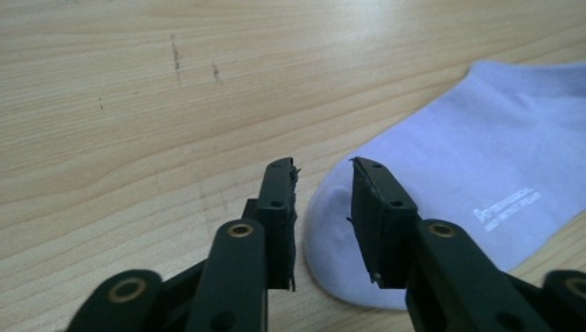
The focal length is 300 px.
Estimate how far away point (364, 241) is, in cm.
8.5
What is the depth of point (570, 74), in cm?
16.2
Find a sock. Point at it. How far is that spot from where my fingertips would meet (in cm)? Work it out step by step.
Where the fingertips would meet: pixel (318, 186), depth: about 11.4 cm
Sock: pixel (483, 155), depth: about 15.1 cm
Ahead = object depth - fingertip depth = 15.1 - 11.4 = 3.7 cm
Right of the fingertips: about 8.6 cm
Down from the fingertips: about -1.3 cm
Distance = sqrt(ahead^2 + right^2 + down^2) = sqrt(3.7^2 + 8.6^2 + (-1.3)^2) = 9.5 cm
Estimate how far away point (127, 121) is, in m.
0.155
